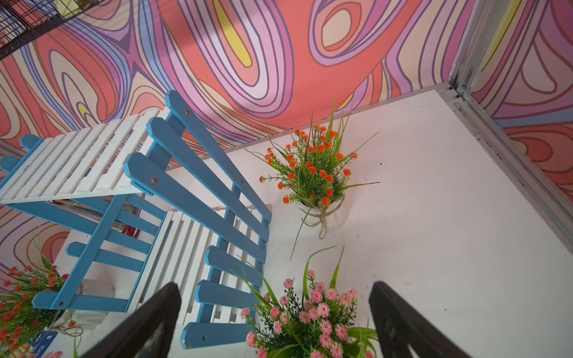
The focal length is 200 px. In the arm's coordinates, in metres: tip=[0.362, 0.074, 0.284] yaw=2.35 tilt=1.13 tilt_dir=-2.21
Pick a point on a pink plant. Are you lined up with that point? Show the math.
Pink plant: pixel (325, 338)
Spot straight below the gripper: (317, 316)
Gap right in the image ≈ 0.004 m
Gap up in the image ≈ -0.016 m
Image right, in the arm's axes = (cos(yaw), sin(yaw)) = (cos(2.35), sin(2.35)) = (-0.703, 0.711)
Image up, in the arm's axes = (-sin(yaw), cos(yaw)) = (-0.711, -0.703)
Move = gap right × image right + gap up × image up = 0.004 × (-0.703, 0.711) + (-0.016) × (-0.711, -0.703) = (0.009, 0.014) m
Target = tip + move = (0.362, 0.074) + (0.009, 0.014) = (0.371, 0.088) m
Distance to move = √(0.009² + 0.014²) = 0.017 m
Lined up (within 0.02 m)? 0.017 < 0.02, so yes
